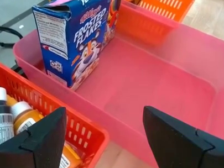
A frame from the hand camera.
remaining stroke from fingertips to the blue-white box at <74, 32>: 7.9 centimetres.
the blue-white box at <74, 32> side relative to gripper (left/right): Left.
